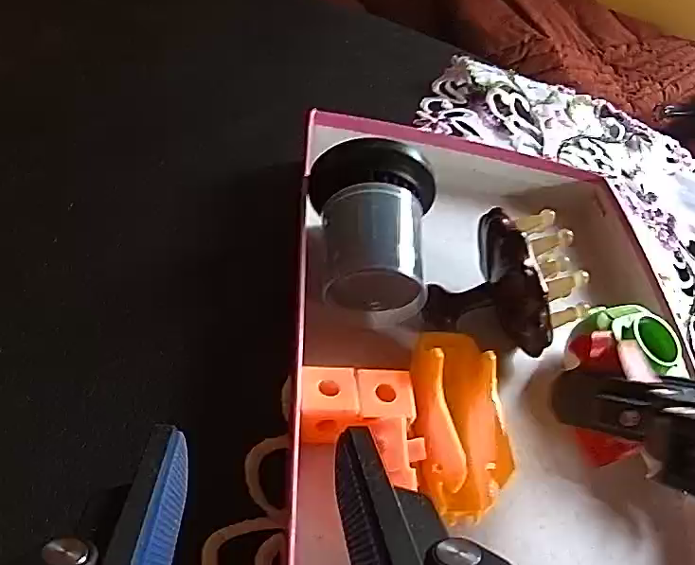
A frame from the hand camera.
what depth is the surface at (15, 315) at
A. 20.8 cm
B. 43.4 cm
A
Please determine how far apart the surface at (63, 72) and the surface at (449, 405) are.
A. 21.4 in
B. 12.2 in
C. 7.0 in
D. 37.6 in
B
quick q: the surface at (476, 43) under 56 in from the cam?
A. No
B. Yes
B
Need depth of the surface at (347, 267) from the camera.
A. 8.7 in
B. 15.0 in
A
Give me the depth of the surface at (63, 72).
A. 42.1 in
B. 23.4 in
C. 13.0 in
C
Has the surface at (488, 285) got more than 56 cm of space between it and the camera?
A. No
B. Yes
A
